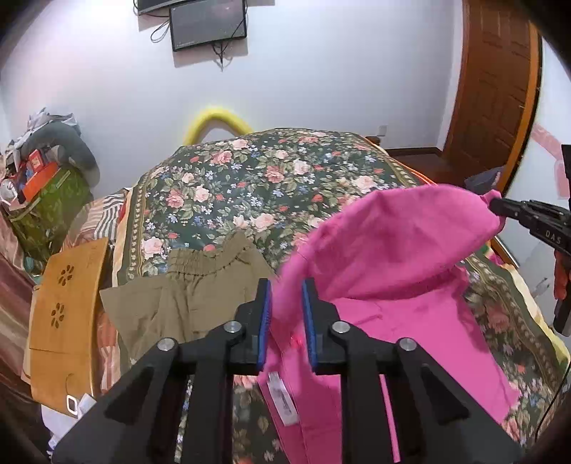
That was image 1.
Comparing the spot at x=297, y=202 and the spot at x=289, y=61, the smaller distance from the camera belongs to the spot at x=297, y=202.
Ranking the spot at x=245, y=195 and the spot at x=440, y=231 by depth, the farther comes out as the spot at x=245, y=195.
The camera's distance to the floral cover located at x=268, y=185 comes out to 54.6 cm.
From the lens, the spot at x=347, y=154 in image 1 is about 54.8 cm away.
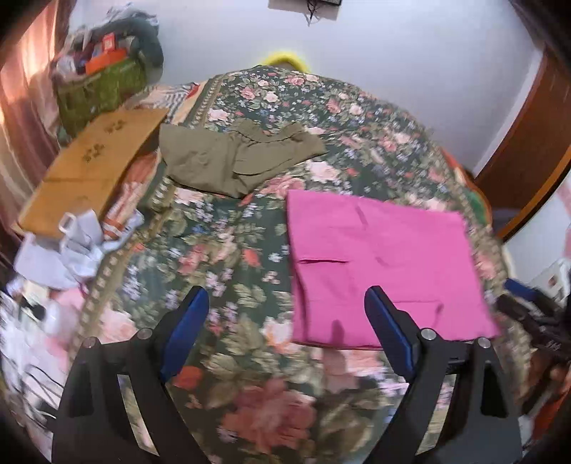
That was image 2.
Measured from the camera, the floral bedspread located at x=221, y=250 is 22.9 cm away.
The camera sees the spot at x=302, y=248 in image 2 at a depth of 21.3 cm.
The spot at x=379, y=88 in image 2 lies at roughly 122.4 cm from the camera.
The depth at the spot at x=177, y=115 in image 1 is 105.2 cm.
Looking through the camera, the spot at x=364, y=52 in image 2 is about 101.0 cm away.
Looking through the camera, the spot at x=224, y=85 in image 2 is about 55.1 cm away.
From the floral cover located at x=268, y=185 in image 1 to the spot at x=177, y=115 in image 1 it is 96.4 cm.
